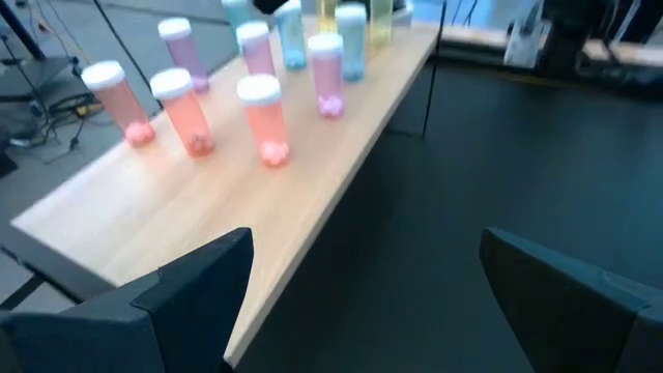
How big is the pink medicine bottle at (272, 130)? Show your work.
Real size: about 6.4 cm
Edges: (254, 76), (283, 164)
Size in pixels = sqrt((283 - 254)^2 + (164 - 76)^2) = 93 px
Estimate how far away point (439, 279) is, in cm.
33.3
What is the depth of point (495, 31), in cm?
67.0
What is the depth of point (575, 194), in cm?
39.2
